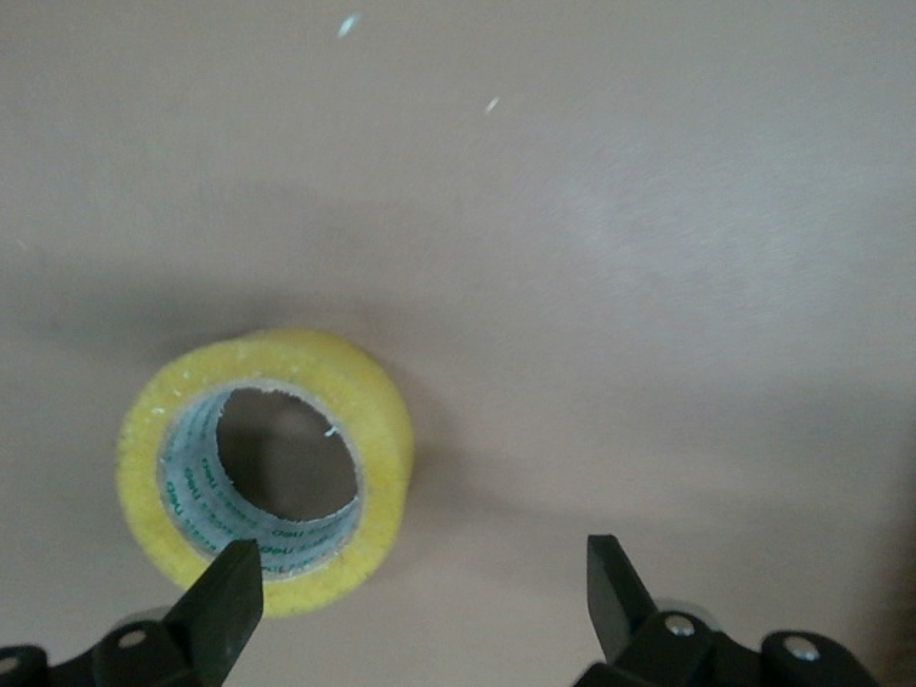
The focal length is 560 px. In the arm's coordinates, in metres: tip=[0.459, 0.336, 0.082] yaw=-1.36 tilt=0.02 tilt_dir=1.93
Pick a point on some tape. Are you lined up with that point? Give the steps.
Tape: at (186, 511)
Going straight down, the gripper lands at: (438, 455)
Error right in the image ≈ -0.097 m
Error up in the image ≈ -0.010 m
Image right, in the arm's axes = (cos(yaw), sin(yaw)) = (cos(-1.36), sin(-1.36)) = (0.209, -0.978)
Image up, in the arm's axes = (-sin(yaw), cos(yaw)) = (0.978, 0.209)
Move = error right × image right + error up × image up = -0.097 × (0.209, -0.978) + (-0.010) × (0.978, 0.209) = (-0.030, 0.093) m
New position = tip + move = (0.459, 0.336) + (-0.030, 0.093) = (0.429, 0.429) m
Length of the move = √((-0.030)² + 0.093²) = 0.098 m
Lined up (within 0.02 m)? 0.098 ≥ 0.02, so no
